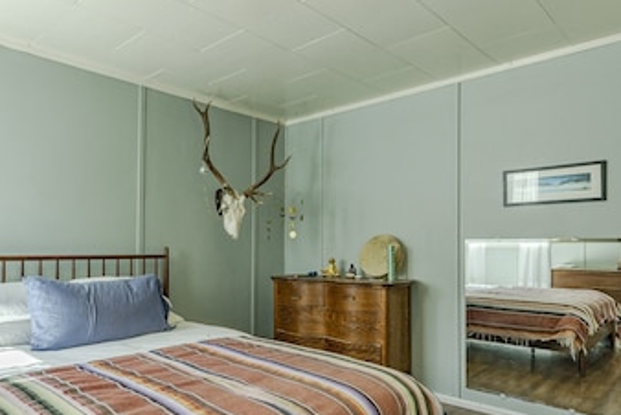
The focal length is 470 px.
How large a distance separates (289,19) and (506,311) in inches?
103

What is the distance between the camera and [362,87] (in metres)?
4.17

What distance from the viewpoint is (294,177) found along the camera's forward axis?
501 cm

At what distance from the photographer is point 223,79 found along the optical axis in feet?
12.5

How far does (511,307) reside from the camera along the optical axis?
3735 mm

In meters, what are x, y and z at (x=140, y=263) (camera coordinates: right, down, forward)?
(-1.39, 0.46, 3.59)

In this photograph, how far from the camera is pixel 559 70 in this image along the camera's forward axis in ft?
12.0

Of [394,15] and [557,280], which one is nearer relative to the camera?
[394,15]

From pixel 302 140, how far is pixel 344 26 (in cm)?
198

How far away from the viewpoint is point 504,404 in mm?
3676

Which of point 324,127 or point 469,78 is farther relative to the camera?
point 324,127

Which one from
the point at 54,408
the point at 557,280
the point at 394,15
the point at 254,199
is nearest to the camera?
the point at 54,408

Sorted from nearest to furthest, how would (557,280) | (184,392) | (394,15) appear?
(184,392), (394,15), (557,280)

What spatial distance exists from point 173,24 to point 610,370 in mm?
3550

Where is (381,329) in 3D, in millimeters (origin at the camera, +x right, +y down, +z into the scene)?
(506, 958, 3705)

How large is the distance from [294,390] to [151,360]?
0.74 m

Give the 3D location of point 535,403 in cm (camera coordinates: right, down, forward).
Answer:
(155, 141, 357)

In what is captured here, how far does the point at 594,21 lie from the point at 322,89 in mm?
1852

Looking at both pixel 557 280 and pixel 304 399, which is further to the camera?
pixel 557 280

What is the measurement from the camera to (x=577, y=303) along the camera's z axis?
351 centimetres

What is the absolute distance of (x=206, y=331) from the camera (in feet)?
9.41

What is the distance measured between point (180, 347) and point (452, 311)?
2.41m

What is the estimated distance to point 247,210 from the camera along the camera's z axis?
4.64 metres
